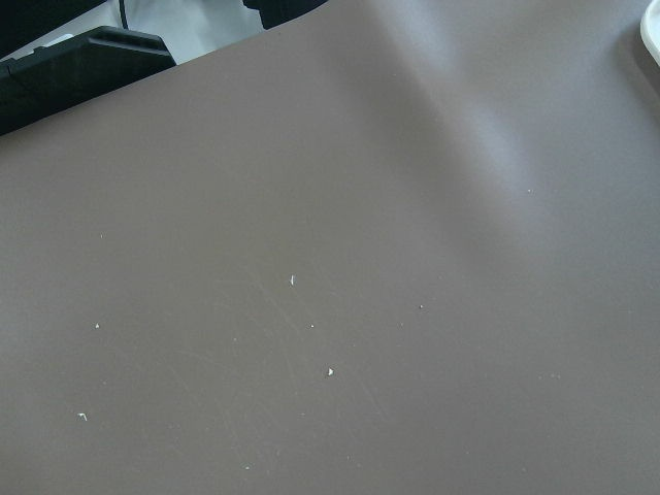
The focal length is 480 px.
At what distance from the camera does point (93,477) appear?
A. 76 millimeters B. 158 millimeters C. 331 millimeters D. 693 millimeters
C
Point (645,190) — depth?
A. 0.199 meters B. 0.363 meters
B
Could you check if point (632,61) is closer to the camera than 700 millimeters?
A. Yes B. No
A
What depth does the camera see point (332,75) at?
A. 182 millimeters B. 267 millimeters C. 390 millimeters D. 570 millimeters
C
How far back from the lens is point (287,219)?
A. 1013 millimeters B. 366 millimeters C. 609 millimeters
B
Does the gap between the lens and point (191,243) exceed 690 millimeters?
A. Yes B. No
B
